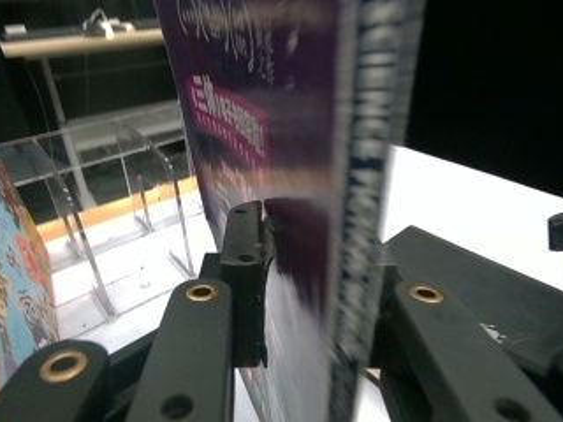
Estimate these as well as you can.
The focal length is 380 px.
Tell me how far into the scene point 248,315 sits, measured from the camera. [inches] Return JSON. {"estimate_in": 3}
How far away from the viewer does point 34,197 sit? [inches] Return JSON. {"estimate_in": 63}
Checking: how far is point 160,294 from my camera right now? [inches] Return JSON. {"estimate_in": 13}
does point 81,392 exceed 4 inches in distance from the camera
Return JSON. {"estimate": false}
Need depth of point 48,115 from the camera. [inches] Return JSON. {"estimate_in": 63}
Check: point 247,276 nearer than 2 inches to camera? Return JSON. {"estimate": false}
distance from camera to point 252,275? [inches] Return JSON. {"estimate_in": 3}
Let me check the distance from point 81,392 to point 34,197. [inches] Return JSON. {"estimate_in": 74}
